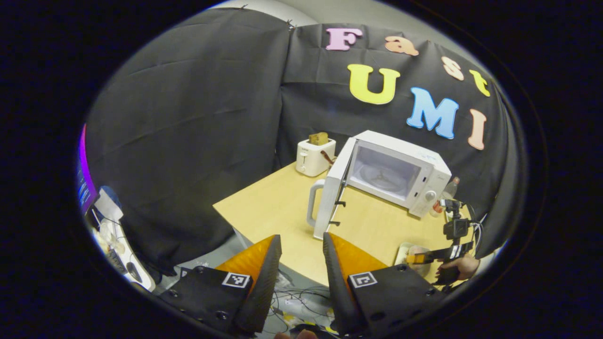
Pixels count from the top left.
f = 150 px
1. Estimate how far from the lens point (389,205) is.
approximately 59.5 cm
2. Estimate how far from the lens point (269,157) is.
approximately 116.7 cm
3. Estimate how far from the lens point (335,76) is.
approximately 80.8 cm
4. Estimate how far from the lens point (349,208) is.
approximately 57.6 cm
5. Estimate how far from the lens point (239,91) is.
approximately 71.9 cm
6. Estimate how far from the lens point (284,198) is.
approximately 60.9 cm
